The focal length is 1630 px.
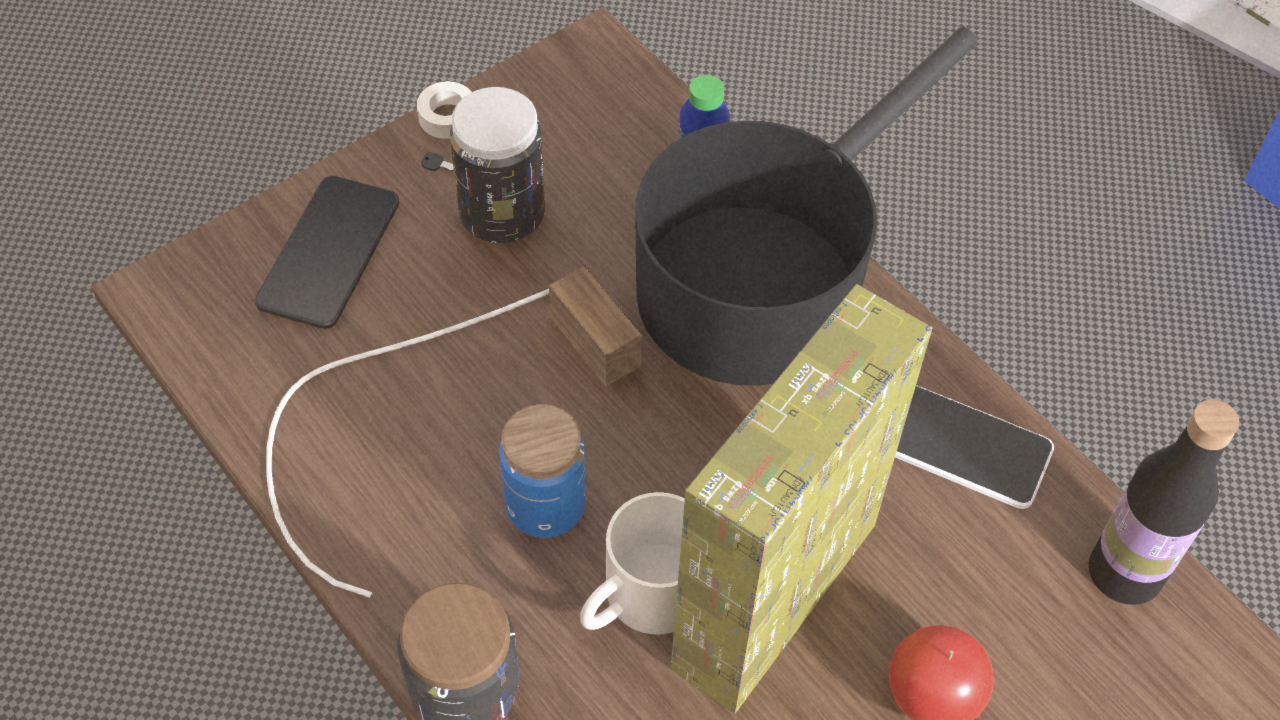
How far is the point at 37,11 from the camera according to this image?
277.1 centimetres

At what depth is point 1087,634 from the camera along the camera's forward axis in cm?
126.8

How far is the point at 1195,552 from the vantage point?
7.349 ft

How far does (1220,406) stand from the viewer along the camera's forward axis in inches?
43.78

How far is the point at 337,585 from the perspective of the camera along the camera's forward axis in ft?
4.187

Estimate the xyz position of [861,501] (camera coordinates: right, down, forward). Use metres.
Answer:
(0.163, 0.104, 1.204)

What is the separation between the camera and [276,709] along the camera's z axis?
209.3cm

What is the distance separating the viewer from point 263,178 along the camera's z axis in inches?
101.48

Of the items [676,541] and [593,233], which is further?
[593,233]

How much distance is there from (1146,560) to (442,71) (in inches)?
69.46

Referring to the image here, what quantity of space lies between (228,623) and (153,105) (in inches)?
37.21

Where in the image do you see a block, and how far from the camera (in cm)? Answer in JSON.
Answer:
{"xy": [595, 326], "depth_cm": 136.2}

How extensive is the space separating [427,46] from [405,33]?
0.049 m

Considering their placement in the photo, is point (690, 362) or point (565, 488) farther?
point (690, 362)

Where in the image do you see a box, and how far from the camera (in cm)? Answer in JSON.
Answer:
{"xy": [792, 495], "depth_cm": 101.0}

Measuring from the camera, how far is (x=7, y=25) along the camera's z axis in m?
2.752

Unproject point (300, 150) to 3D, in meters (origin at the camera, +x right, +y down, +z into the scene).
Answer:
(-0.543, -0.335, 2.611)

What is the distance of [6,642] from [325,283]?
0.998 metres

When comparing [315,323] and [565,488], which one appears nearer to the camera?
[565,488]
